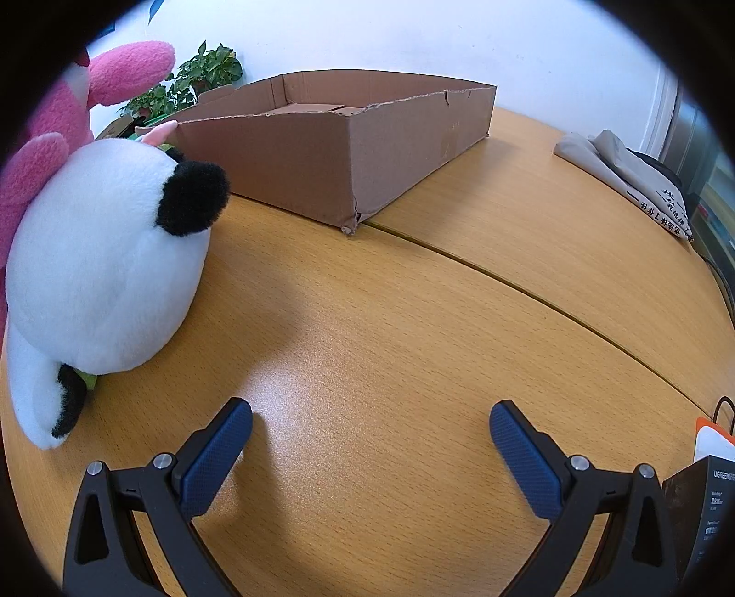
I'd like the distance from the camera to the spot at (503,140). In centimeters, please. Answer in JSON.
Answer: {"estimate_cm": 34.7}
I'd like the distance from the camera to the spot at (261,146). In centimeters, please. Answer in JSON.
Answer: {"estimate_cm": 16.1}
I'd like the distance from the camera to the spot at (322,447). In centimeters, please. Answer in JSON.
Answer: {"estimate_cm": 10.3}
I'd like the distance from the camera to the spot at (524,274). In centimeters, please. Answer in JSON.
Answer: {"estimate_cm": 16.1}
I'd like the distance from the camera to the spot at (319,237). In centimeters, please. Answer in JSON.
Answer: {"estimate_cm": 18.1}
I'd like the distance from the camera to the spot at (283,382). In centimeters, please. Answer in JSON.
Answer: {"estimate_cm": 12.0}
